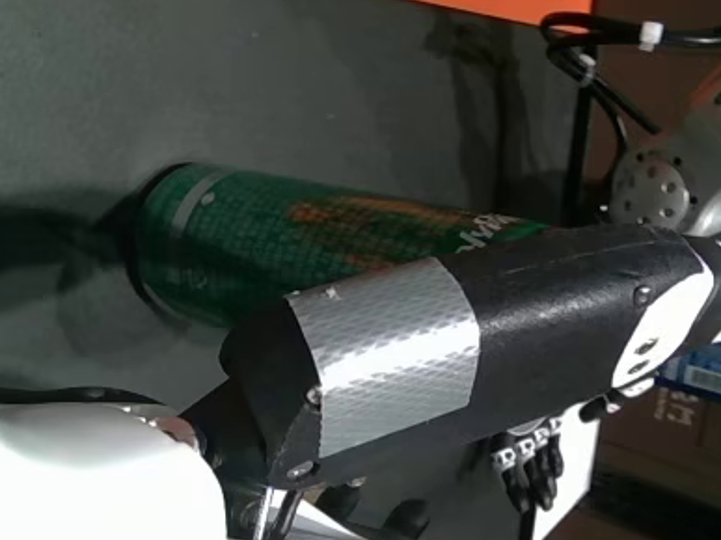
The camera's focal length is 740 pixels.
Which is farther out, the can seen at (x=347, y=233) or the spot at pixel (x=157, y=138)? The spot at pixel (x=157, y=138), I'd say.
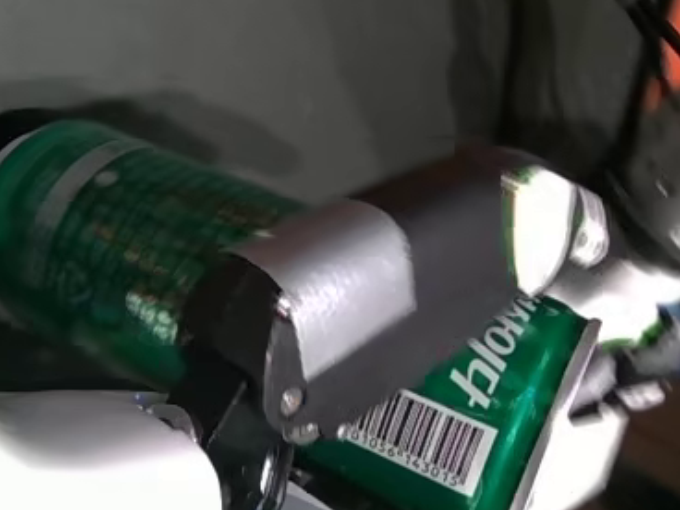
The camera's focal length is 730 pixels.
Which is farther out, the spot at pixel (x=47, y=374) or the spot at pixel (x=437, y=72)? The spot at pixel (x=437, y=72), I'd say.
